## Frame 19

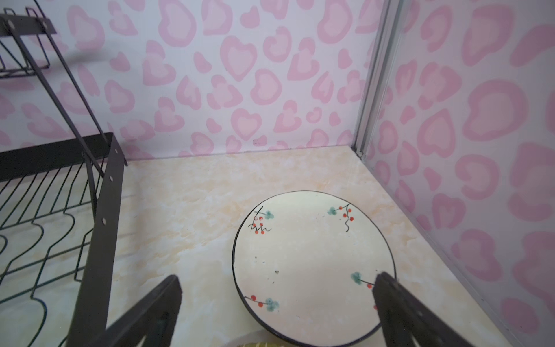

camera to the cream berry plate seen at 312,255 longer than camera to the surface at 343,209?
nope
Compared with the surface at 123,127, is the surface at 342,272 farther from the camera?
nope
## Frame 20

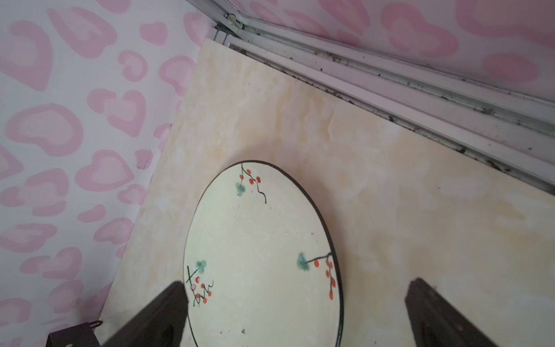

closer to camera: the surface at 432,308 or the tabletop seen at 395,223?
surface at 432,308
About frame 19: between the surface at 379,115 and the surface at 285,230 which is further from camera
surface at 379,115
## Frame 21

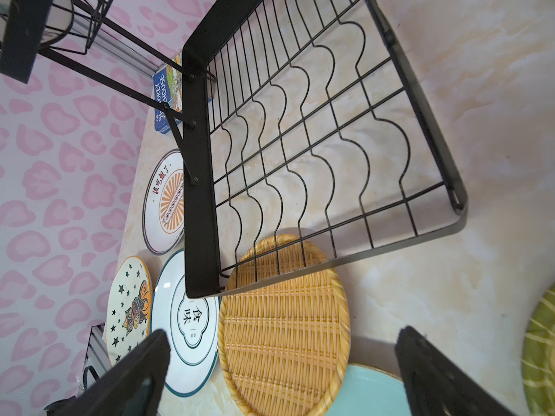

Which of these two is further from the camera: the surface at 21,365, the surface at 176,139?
surface at 21,365
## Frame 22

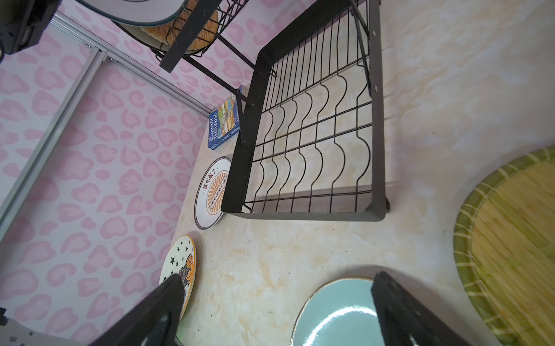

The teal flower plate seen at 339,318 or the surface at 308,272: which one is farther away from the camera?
surface at 308,272
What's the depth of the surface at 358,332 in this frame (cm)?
21.7
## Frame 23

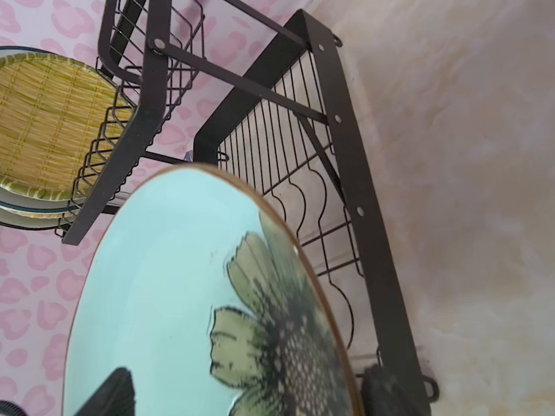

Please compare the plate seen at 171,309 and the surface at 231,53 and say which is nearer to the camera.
plate seen at 171,309
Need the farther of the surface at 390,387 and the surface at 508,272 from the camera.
surface at 508,272
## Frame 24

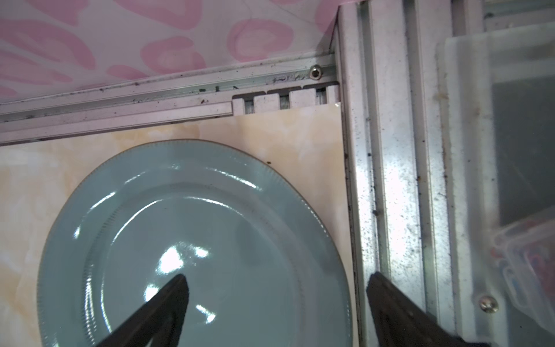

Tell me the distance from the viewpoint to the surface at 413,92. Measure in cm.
13.1
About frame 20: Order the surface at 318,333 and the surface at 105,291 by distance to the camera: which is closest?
surface at 318,333
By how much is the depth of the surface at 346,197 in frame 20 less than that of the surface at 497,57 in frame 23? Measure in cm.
10.4
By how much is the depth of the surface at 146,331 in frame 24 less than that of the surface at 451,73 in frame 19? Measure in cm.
22.8
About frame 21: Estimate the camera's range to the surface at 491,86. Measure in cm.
18.8
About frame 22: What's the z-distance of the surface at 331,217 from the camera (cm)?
25.4
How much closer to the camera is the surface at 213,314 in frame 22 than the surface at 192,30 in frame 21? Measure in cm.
16.0
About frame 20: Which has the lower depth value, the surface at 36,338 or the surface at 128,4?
surface at 128,4
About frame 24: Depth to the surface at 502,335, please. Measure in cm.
12.6
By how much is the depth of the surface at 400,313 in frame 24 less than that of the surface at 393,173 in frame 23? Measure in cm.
27.9
